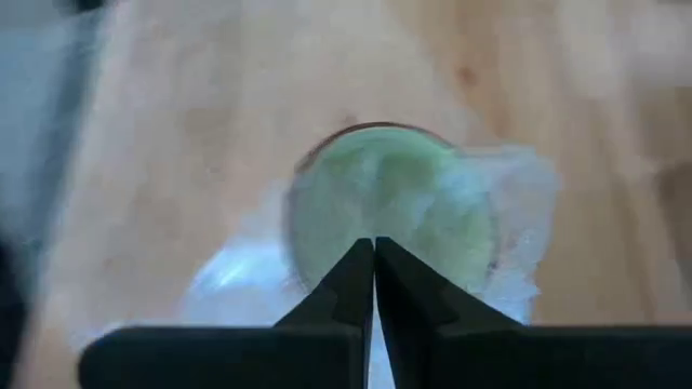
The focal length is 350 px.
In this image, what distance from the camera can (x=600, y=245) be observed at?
0.860 ft

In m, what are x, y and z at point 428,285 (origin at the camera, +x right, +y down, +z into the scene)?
(0.017, 0.019, 0.073)

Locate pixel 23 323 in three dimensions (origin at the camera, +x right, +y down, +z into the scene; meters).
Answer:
(-0.169, 0.067, 0.183)

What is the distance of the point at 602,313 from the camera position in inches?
9.58

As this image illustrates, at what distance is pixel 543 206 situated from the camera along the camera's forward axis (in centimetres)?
26.4

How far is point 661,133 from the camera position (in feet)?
1.030

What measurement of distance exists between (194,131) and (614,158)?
0.334 m

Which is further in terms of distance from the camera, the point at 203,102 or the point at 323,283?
the point at 203,102

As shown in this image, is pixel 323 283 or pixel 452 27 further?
pixel 452 27

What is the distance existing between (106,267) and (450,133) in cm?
24.6

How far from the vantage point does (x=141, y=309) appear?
7.64 inches

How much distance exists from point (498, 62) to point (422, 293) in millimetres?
297

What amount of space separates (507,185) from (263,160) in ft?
0.593

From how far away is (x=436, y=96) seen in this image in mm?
280

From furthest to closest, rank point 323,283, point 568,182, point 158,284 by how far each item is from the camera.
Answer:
point 568,182
point 158,284
point 323,283

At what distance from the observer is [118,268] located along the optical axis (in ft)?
0.653

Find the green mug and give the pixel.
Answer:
[389, 211]

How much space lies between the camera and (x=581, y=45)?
332 millimetres
